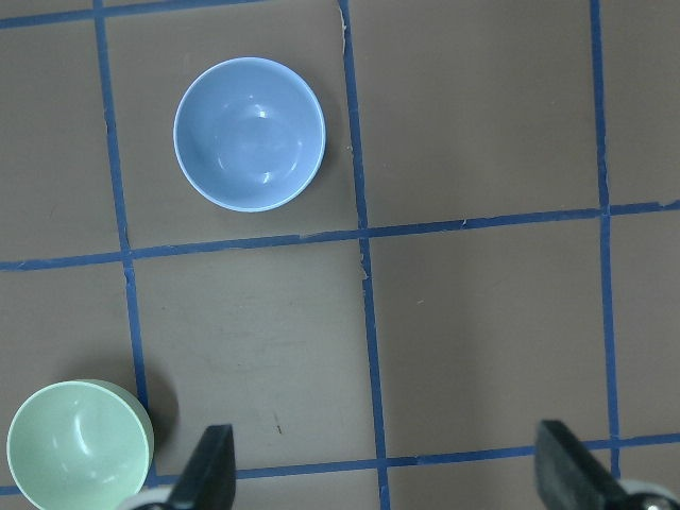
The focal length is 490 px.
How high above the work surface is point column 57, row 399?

1.3 inches.

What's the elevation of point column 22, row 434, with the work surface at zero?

1.8 inches.

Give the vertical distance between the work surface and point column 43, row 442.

1.1 inches.

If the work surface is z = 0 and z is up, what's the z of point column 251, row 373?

0.0 inches.

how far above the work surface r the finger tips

13.5 inches.

